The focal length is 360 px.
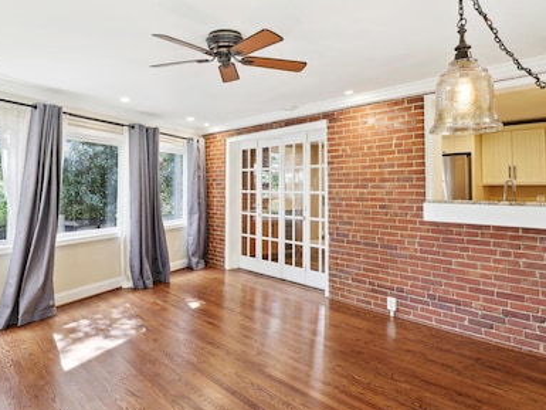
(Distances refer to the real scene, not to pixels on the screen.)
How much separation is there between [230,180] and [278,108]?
1476mm

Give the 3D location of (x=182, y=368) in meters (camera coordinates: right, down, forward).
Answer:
(-0.66, 1.16, 2.48)

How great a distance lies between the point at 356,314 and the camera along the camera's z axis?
152 inches

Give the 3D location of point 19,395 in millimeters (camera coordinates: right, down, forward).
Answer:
(-1562, 1176, 1949)

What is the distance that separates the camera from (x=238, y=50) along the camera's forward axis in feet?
6.89

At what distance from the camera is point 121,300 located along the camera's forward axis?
3.79m

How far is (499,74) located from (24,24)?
359cm

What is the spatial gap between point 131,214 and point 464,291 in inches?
139

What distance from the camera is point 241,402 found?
2158 mm

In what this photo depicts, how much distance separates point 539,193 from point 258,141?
3.79 metres

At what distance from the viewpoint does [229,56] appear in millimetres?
2178

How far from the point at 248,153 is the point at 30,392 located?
4073 mm

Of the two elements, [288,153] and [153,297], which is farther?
[288,153]

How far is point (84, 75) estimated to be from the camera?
2847 millimetres

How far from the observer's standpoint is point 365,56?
284 centimetres

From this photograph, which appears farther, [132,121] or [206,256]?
[206,256]

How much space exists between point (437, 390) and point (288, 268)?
8.50 ft

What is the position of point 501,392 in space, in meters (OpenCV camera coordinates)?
(1.39, 1.18, 2.59)

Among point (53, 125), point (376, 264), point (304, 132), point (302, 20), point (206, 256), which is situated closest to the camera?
point (302, 20)

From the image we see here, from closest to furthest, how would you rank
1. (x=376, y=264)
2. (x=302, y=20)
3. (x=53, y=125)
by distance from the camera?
(x=302, y=20) → (x=53, y=125) → (x=376, y=264)

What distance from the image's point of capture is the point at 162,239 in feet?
14.9

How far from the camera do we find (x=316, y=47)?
8.55 feet

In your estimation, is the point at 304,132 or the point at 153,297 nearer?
the point at 153,297
